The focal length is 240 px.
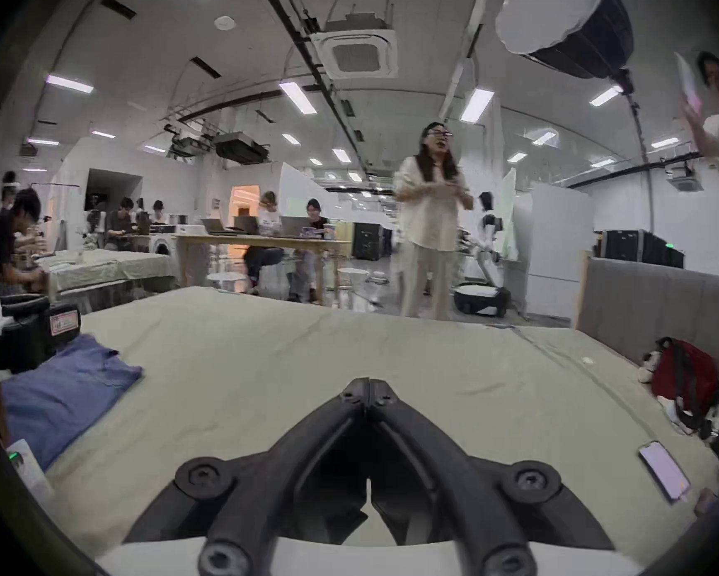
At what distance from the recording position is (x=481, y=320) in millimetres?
2449

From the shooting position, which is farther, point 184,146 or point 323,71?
point 184,146

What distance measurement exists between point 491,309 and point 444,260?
1652 mm

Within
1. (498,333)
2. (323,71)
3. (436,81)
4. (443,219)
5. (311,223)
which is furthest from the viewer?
(436,81)

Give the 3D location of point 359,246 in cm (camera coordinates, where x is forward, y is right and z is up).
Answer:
(768.2, -1.9, 137.0)

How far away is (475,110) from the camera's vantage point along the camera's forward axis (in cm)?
308.5

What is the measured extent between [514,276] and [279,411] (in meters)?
3.450

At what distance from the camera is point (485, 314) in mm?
2586

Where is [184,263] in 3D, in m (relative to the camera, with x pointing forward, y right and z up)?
(2.036, -1.843, 0.229)

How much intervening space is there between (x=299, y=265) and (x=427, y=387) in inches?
86.59

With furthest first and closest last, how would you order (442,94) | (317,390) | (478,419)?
(442,94) > (317,390) > (478,419)

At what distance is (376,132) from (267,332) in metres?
7.533

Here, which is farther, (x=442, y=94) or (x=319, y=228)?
(x=442, y=94)

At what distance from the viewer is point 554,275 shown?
7.591 feet

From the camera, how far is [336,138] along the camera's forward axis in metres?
6.285

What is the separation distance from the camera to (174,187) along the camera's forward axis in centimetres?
507.5

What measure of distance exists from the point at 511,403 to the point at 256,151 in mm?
7510

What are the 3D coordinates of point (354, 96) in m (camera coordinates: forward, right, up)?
(4.916, -0.209, 5.051)

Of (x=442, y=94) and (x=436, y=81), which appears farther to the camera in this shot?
(x=442, y=94)

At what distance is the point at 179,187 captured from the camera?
5248mm

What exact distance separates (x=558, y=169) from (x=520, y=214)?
4.822 meters

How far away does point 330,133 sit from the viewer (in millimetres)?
6170

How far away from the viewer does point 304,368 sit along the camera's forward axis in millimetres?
511
